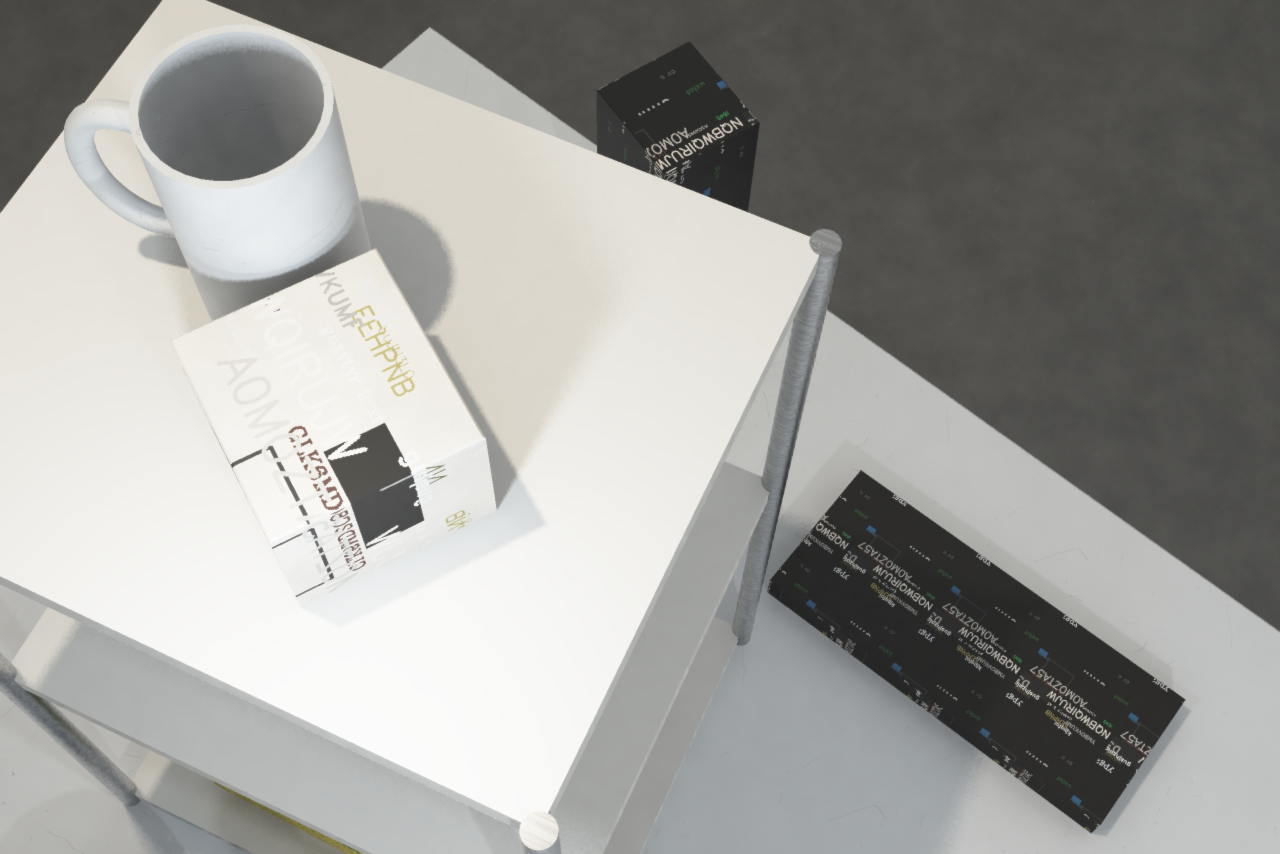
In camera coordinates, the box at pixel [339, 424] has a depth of 53.6 centimeters.
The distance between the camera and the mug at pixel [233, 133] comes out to 59.1 centimeters.
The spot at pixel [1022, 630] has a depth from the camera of 103.4 centimeters.
